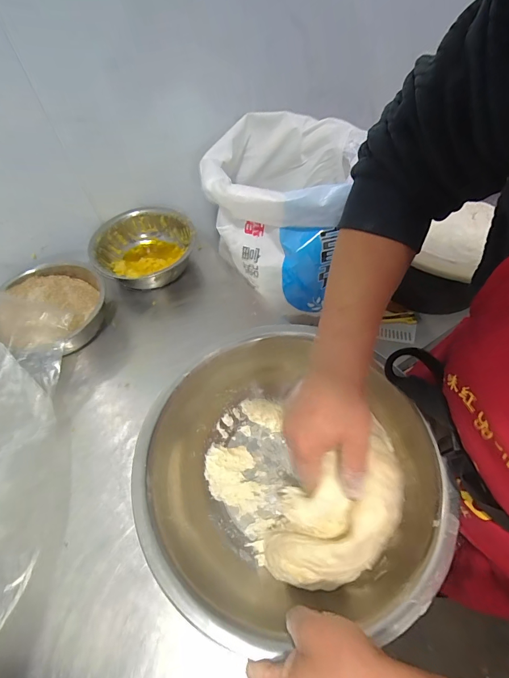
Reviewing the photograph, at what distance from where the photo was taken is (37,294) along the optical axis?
0.597m

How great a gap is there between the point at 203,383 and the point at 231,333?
0.176m

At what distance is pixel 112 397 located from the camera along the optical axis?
1.818 feet

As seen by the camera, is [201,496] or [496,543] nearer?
[496,543]

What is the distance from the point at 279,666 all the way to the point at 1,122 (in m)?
0.766

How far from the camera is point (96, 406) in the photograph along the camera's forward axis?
544mm

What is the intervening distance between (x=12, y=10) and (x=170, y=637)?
77.9 centimetres

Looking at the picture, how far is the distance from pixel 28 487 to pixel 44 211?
502 mm

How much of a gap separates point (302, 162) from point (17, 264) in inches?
23.90

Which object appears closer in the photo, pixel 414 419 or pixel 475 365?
pixel 475 365

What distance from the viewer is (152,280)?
0.631 metres

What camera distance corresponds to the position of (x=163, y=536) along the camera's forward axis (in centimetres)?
35.9

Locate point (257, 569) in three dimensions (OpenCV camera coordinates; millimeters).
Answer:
(4, 276, 410)

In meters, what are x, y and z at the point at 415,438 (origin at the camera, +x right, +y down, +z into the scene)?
(0.210, 0.129, 0.445)

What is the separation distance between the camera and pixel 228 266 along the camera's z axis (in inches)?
28.30

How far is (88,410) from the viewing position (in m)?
0.539

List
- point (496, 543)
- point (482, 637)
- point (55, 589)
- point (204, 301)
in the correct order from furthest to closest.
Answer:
point (482, 637) → point (204, 301) → point (55, 589) → point (496, 543)

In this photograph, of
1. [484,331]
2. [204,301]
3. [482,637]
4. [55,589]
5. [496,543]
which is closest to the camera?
[484,331]

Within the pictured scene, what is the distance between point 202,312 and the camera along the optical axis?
0.652 metres

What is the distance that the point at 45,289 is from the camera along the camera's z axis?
0.606 m

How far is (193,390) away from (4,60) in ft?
1.760

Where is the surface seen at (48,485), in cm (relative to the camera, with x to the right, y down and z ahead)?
(-25.1, 17.7, 41.4)

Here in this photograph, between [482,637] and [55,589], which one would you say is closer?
[55,589]
